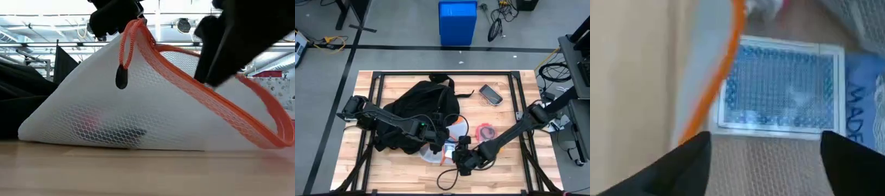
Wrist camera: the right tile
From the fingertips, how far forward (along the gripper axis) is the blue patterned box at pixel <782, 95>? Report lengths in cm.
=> Roughly 7.6 cm ahead of the tips.
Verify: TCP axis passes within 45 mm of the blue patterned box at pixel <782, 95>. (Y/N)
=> Y
